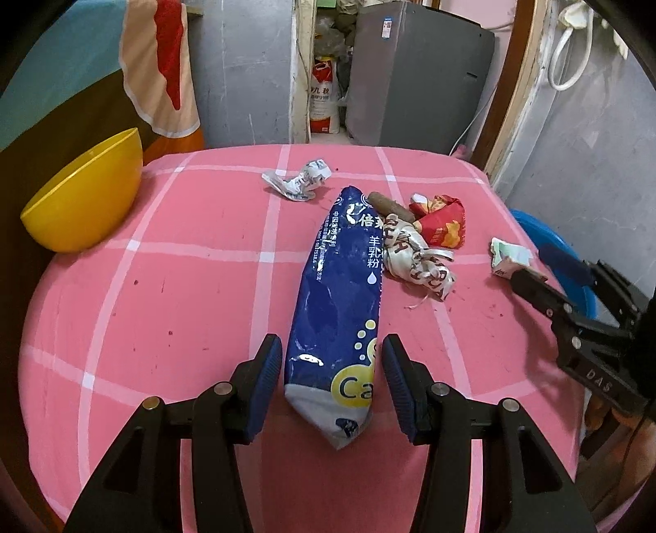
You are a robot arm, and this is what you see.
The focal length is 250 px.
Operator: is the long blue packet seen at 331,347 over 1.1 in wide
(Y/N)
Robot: Y
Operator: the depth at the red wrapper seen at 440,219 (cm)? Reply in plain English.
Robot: Looking through the camera, the red wrapper seen at 440,219 is about 15.9 cm away.
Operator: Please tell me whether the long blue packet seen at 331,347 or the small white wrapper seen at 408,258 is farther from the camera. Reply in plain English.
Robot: Between the small white wrapper seen at 408,258 and the long blue packet seen at 331,347, the one that lies farther from the camera is the small white wrapper.
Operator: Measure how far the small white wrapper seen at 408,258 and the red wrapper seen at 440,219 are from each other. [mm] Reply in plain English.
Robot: The real-world distance between the small white wrapper seen at 408,258 and the red wrapper seen at 440,219 is approximately 45 mm.
